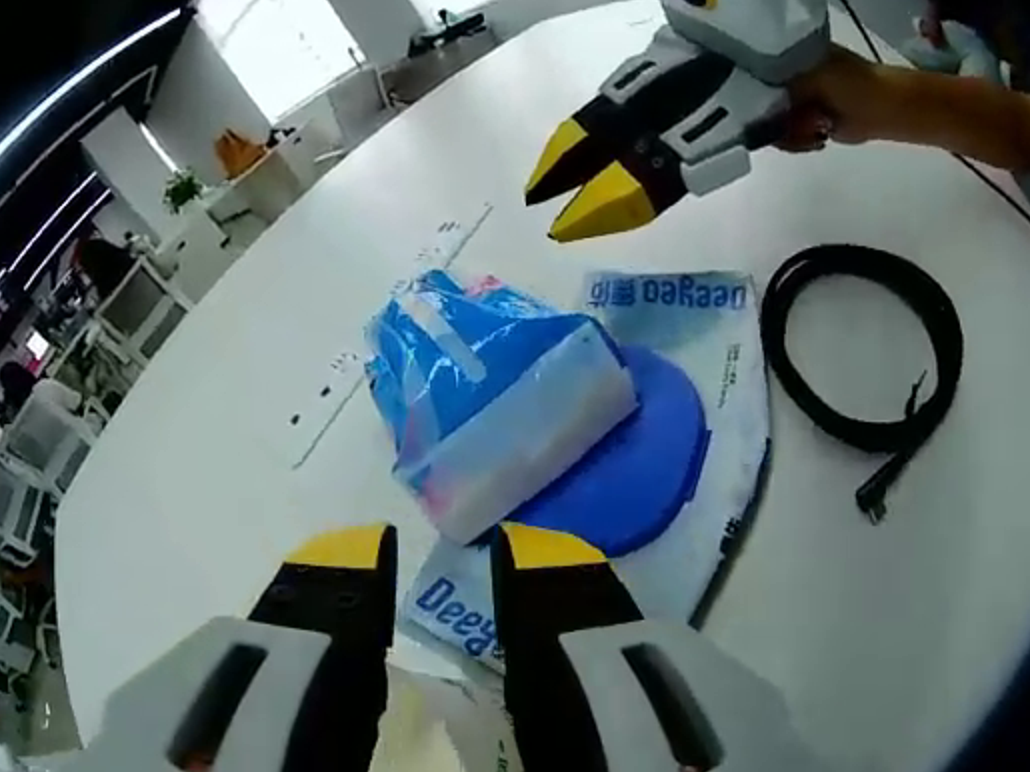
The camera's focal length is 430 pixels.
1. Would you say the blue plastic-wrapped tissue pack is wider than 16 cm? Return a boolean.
false
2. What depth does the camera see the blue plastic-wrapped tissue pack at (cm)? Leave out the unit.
15.2
